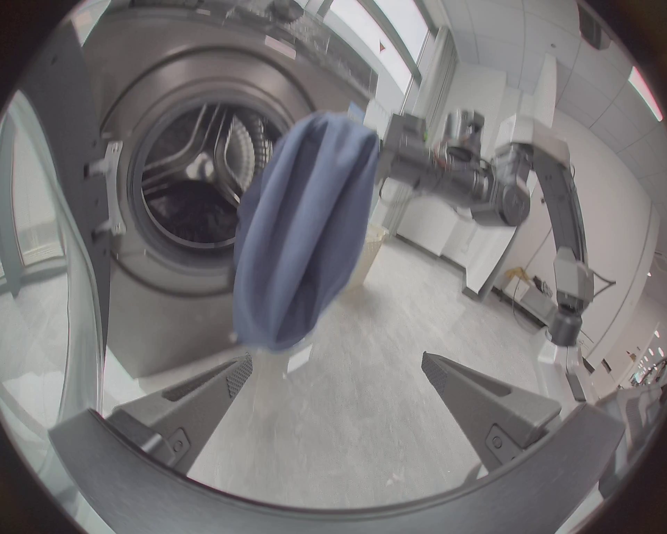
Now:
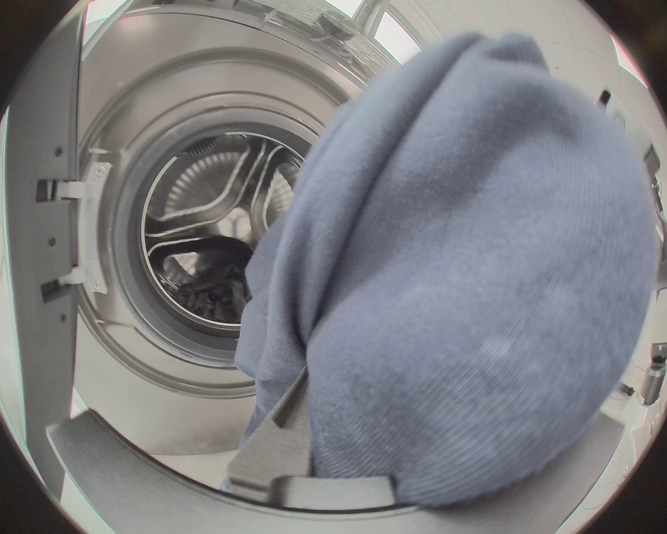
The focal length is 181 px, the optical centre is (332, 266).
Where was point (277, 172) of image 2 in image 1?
[233, 120]
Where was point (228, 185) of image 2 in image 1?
[193, 135]
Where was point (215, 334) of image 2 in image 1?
[199, 253]
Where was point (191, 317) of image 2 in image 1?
[182, 242]
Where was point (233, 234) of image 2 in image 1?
[200, 176]
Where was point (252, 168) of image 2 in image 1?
[211, 119]
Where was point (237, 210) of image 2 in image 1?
[201, 155]
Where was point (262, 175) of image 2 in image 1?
[222, 124]
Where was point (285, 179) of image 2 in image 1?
[240, 122]
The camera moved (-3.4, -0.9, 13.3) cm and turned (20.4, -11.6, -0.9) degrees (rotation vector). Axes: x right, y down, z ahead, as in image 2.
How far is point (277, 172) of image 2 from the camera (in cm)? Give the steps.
Same point in image 1: (233, 120)
Lens distortion: too large to triangulate
Estimated depth ~ 43.4 cm
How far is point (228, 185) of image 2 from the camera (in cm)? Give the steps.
Same point in image 1: (193, 135)
Lens distortion: too large to triangulate
Estimated depth ~ 37.0 cm
